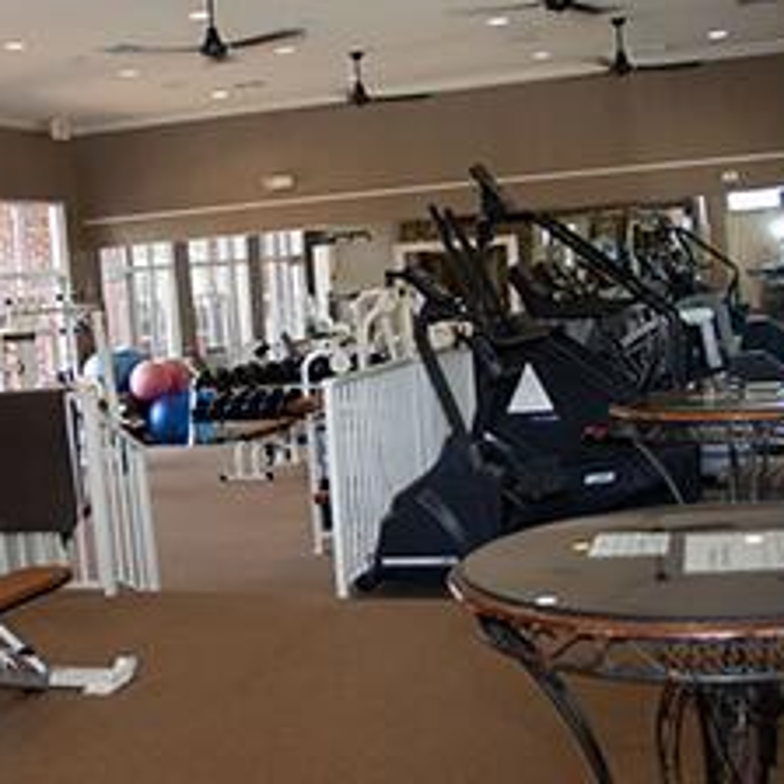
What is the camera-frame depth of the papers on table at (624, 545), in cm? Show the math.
Edge pixels: (589, 544), (670, 544)
Actual size across the view: about 14.9 cm
Apparent size = 670 - 589 = 81 px
Focal length: about 1340 px
Depth = focal length * actual size / apparent size = 1340 * 14.9 / 81 = 246.5 cm
